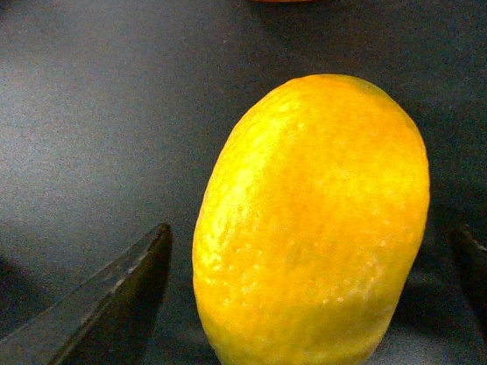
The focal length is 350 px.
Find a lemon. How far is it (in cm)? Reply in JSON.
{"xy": [312, 226], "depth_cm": 6.8}
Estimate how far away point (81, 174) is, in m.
0.128
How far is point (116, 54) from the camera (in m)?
0.139
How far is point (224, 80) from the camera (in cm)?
13.1
